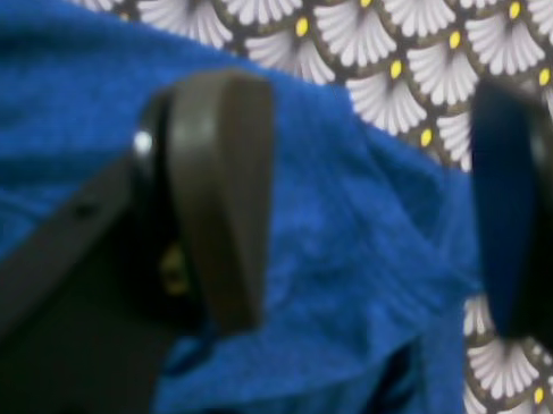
The distance between the lens and the spot at 74,16 is 20.4 cm.
A string stretched from the spot at 74,16 to the spot at 82,3 would measure 0.7 cm.
The depth of the spot at 35,144 is 20.5 cm.
The vector from the spot at 101,94 to the spot at 328,370 has a length of 11.5 cm.
Looking through the camera, the spot at 101,94 is about 20.7 cm away.
The spot at 328,370 has a depth from the camera of 20.5 cm.
The spot at 345,389 lies at roughly 22.6 cm from the camera.
